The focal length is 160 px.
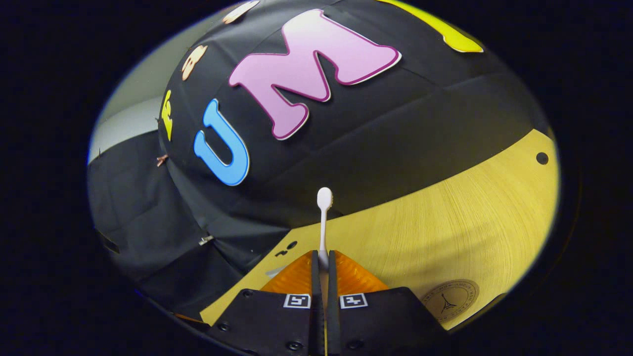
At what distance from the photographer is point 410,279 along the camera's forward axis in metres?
0.167

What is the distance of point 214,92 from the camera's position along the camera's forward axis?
36.1cm

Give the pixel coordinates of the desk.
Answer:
(470, 217)

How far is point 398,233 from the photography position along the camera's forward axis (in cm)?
28.6

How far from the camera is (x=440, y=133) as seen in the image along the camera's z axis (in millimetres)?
246

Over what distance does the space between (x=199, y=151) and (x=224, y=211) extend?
389 millimetres

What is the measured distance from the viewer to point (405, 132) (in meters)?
0.281

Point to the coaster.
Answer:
(450, 301)

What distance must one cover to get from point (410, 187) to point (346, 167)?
0.587 feet

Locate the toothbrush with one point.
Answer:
(323,217)

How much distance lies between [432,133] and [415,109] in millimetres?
70

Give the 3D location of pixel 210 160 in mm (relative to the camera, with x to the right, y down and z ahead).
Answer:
(-431, -102, 547)

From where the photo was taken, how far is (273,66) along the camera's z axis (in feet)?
0.891

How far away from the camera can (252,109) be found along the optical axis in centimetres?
35.8

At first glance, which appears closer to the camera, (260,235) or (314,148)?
(314,148)

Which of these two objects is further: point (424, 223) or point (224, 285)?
point (224, 285)

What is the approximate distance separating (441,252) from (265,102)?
502 millimetres

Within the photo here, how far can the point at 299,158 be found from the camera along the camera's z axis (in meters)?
0.412

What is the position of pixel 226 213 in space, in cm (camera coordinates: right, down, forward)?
(-48.1, 18.6, 74.9)

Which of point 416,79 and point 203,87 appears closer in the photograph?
point 416,79
